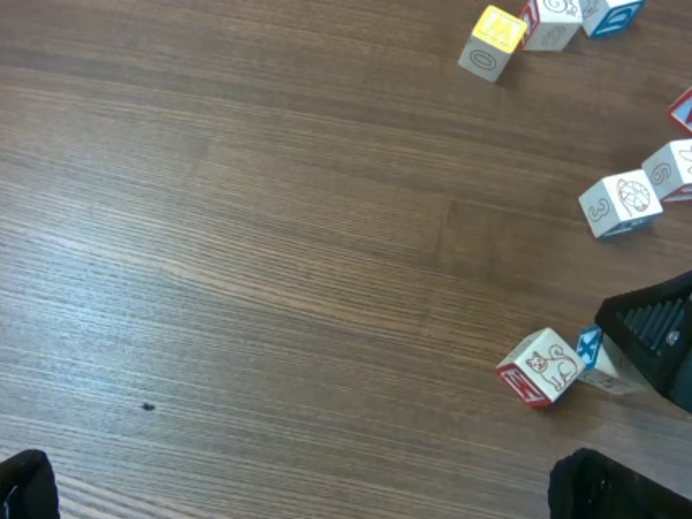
How wide is the bird cube @ [540, 369] from the gripper's point of view?
Answer: 37mm or so.
Please report the distance between the lens and the cat cube @ [620, 202].
Answer: Approximately 316mm.
How far is the bird cube @ [540, 369] from where the picture was taken?
Answer: Somewhere near 284mm.
